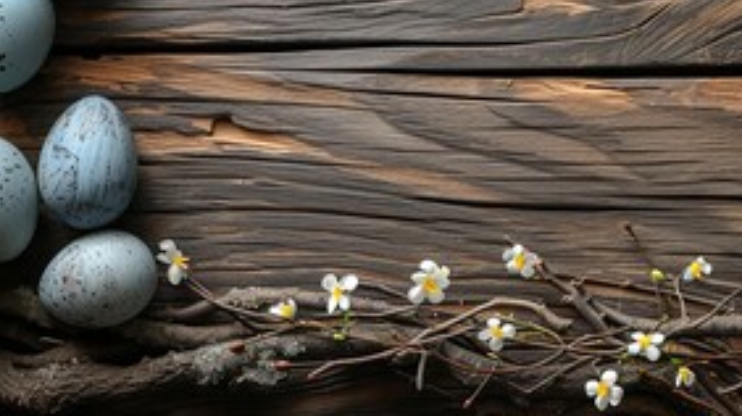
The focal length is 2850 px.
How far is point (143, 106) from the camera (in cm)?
94.8
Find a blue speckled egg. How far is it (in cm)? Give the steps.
Position in the image: (88, 164)
Edges: (80, 227), (96, 96)
Size in pixels = sqrt((96 - 80)**2 + (227 - 96)**2) = 132 px
Real size ~ 4.3 cm
Depth = focal length * real size / size in pixels = 2850 * 4.3 / 132 = 92.8 cm
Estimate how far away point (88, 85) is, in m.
0.949
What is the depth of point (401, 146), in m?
0.939
